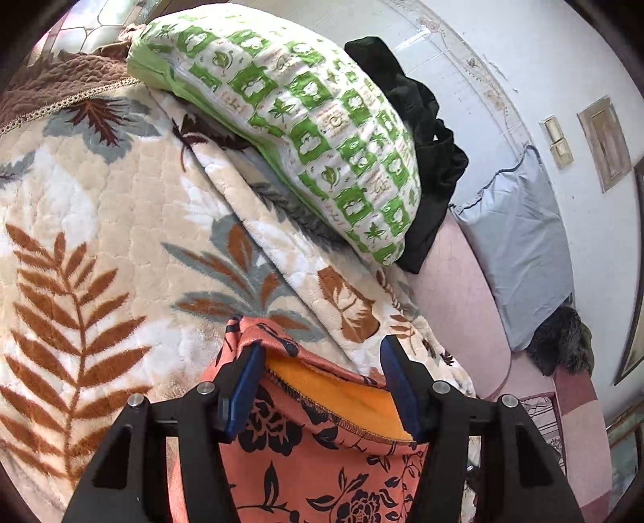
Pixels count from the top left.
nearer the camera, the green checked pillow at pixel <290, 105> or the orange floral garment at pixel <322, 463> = orange floral garment
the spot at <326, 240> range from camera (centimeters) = 36.4
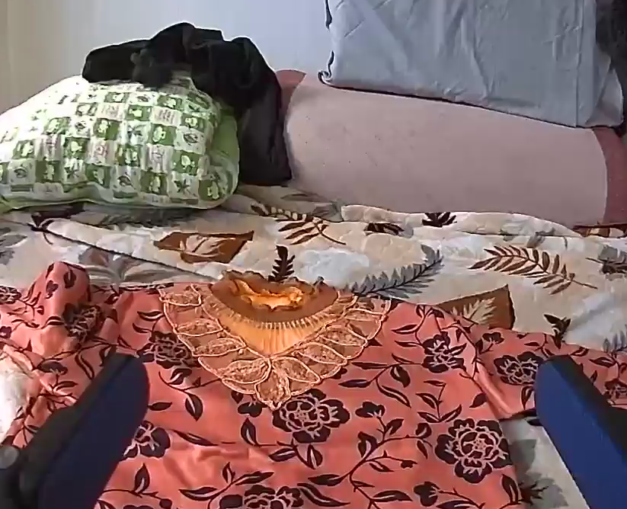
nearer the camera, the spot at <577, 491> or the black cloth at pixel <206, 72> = spot at <577, 491>
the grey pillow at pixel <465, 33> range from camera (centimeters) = 81.4
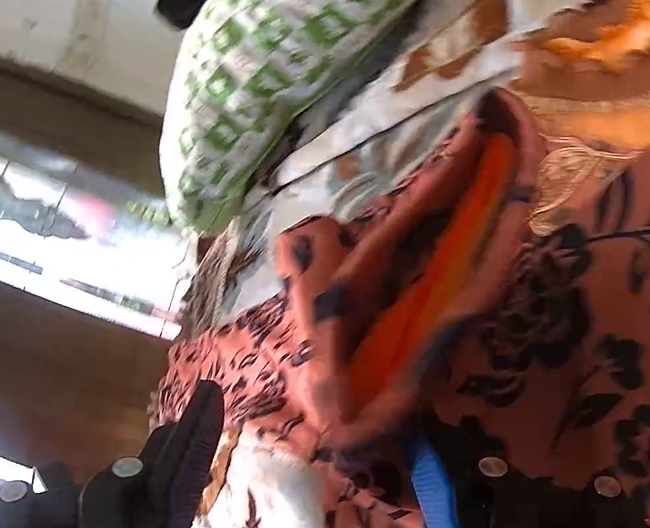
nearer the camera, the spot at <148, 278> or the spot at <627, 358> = spot at <627, 358>
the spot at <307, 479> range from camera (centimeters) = 23.2
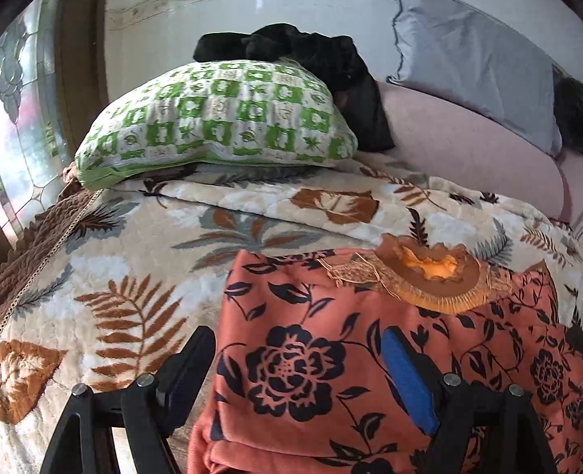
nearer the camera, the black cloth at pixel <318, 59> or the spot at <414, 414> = spot at <414, 414>
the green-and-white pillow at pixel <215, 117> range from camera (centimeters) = 33.1
